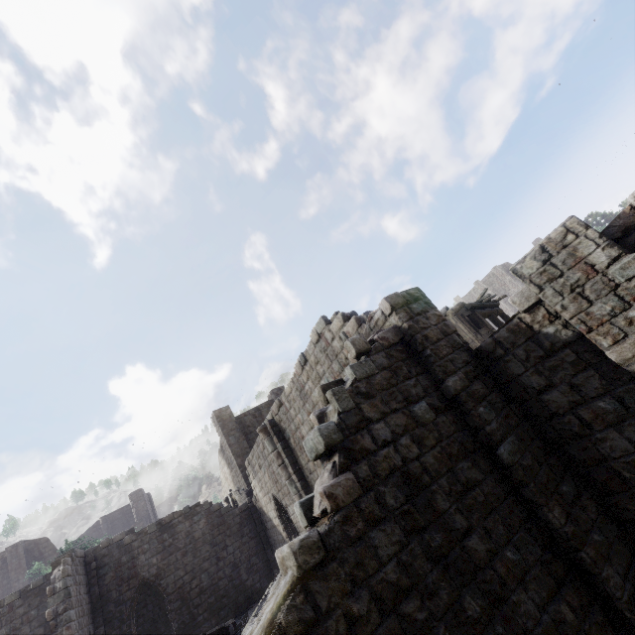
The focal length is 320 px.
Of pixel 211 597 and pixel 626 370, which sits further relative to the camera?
pixel 211 597

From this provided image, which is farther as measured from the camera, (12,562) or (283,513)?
(12,562)

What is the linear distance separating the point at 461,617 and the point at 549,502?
2.47 meters

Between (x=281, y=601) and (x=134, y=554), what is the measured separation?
1999 cm

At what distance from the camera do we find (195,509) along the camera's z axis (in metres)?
20.2

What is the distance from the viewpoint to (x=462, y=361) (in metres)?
6.81

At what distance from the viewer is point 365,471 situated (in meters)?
5.00

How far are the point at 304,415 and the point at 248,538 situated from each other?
43.9 feet

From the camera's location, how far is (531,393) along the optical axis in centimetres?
637

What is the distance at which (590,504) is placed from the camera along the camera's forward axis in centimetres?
559

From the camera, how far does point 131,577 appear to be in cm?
1730

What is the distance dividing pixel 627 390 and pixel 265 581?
21762 millimetres

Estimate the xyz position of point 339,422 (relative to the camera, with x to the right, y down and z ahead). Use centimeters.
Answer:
(38, 177, 538)

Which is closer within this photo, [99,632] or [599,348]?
[599,348]

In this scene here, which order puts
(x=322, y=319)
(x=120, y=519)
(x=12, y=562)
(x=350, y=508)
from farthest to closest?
(x=120, y=519), (x=12, y=562), (x=322, y=319), (x=350, y=508)

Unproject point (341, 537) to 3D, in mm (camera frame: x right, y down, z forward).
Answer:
(331, 2993, 4324)

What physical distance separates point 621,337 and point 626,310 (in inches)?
17.7

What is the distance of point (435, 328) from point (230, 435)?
20.5 meters

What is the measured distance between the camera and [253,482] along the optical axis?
19.9 meters

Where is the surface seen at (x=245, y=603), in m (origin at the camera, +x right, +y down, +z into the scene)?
(-4.12, 16.41, 18.20)

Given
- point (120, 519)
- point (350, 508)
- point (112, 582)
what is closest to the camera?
point (350, 508)

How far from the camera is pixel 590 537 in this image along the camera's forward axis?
520 cm

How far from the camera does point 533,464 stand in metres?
5.73
